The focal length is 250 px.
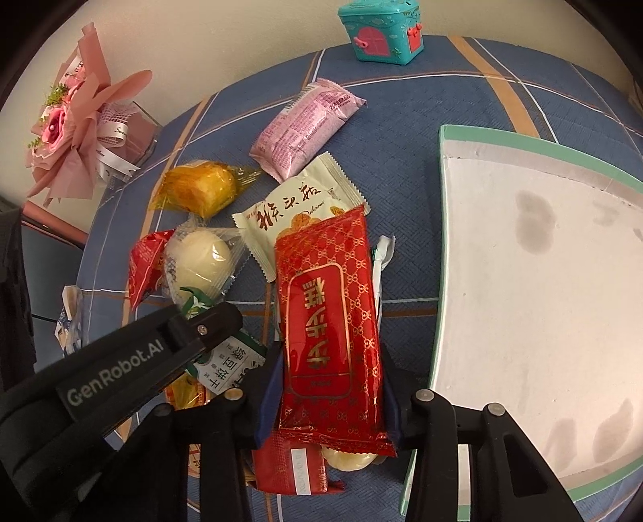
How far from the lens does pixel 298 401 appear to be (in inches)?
3.76

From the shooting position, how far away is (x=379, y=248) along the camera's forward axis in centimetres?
13.1

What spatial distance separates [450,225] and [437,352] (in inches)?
3.07

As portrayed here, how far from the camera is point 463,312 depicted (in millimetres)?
122

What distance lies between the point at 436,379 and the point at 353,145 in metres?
0.173

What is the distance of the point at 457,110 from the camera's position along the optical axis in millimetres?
148

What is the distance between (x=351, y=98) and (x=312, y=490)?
0.270 m

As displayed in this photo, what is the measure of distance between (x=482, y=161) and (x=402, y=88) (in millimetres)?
111

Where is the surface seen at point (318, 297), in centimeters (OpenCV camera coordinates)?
(-0.3, 0.6, 10.4)

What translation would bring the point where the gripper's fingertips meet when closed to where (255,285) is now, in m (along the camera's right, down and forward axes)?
(-0.052, -0.035, 0.044)

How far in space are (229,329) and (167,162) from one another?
328 millimetres

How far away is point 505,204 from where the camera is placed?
0.124 meters

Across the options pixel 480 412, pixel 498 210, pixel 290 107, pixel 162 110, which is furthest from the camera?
pixel 162 110

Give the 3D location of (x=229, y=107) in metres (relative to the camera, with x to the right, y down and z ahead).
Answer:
(-0.137, -0.249, 0.267)

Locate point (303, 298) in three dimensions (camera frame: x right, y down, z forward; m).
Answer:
(-0.010, 0.007, 0.107)

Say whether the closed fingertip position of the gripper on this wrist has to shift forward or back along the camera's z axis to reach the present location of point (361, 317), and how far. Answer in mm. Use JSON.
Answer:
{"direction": "back", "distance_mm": 36}

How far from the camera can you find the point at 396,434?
6.7cm

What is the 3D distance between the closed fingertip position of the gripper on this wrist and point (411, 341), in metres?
0.047

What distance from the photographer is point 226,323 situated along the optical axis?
0.392ft

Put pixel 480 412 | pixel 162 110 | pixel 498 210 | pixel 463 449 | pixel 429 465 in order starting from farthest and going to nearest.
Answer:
pixel 162 110, pixel 498 210, pixel 463 449, pixel 480 412, pixel 429 465

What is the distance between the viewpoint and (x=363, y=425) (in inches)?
3.14

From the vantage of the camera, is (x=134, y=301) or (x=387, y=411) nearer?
(x=387, y=411)

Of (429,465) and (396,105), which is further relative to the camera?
(396,105)

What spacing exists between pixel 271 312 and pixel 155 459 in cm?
12.5

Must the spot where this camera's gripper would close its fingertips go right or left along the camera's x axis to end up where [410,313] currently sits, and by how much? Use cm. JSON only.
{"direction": "right", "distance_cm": 4.7}

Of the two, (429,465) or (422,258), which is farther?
(422,258)

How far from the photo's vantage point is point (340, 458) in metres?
0.093
